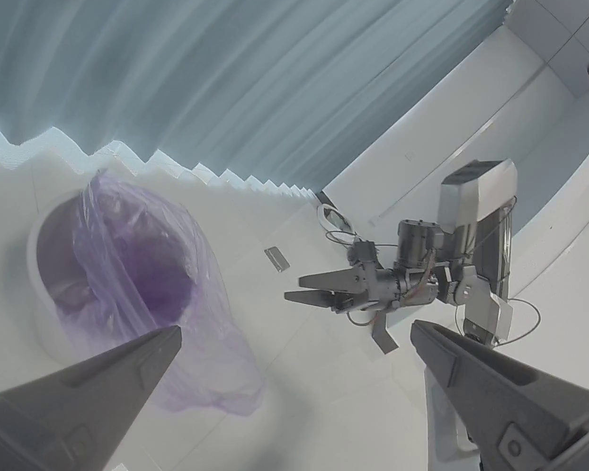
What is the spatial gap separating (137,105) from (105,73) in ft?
0.575

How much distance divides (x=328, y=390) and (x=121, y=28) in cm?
116.7

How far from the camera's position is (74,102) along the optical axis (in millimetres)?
437

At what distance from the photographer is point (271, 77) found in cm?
76.8

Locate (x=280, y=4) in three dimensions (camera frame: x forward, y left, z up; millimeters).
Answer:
(501, 38, 634)

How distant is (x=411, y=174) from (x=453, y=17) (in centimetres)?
133.1

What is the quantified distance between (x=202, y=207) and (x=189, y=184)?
123 mm

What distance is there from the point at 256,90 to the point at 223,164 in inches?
15.50

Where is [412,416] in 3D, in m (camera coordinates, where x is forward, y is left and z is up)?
(0.986, -0.567, -0.896)

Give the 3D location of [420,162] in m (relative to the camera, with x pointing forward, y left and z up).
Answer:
(2.006, -1.147, 0.638)

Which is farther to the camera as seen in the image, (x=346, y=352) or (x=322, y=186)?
(x=322, y=186)

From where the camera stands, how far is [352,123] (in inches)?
58.66

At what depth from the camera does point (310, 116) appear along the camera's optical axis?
114.4 cm

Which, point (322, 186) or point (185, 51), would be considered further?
point (322, 186)

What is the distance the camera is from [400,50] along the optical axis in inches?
40.07

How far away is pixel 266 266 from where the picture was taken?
978mm

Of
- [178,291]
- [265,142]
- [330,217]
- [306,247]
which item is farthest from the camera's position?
[330,217]

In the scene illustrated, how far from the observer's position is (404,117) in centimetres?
200.5

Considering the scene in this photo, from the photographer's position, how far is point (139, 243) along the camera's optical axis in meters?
0.334

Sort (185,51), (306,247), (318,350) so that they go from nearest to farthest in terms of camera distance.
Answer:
1. (185,51)
2. (318,350)
3. (306,247)

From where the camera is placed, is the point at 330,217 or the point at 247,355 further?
the point at 330,217

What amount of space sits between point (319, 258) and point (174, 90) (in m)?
1.135

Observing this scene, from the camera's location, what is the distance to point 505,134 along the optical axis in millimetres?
1651
